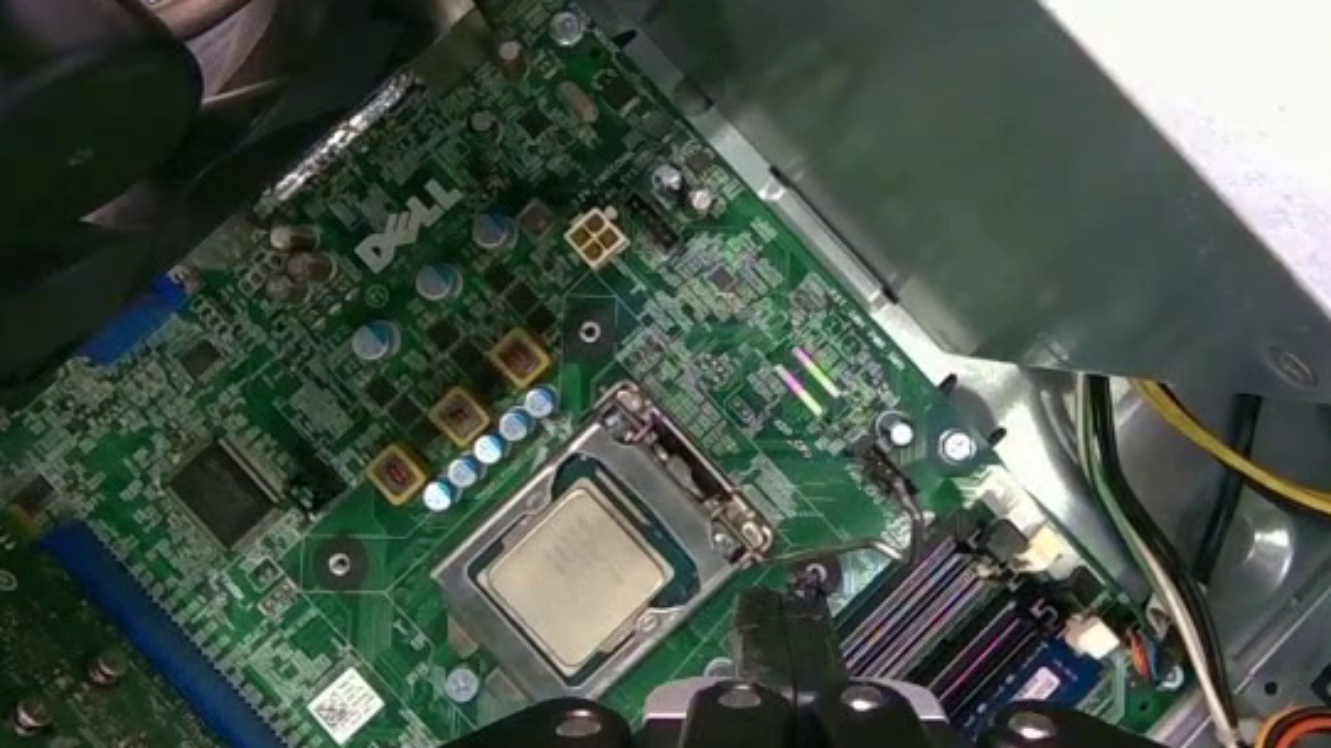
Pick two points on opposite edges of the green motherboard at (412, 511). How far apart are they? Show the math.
True span: about 16.0 cm
Edges: (217, 669), (776, 218)
Span in pixels = sqrt((776 - 217)^2 + (669 - 218)^2) = 718 px
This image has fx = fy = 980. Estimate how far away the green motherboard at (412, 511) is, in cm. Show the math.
Depth = focal length * true span / span in pixels = 980 * 16.0 / 718 = 21.8 cm
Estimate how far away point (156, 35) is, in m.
0.123
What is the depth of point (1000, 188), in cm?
13.0
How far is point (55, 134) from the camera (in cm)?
11.8
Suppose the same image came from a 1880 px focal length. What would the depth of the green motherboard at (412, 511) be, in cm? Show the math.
Depth = focal length * true span / span in pixels = 1880 * 16.0 / 718 = 41.9 cm
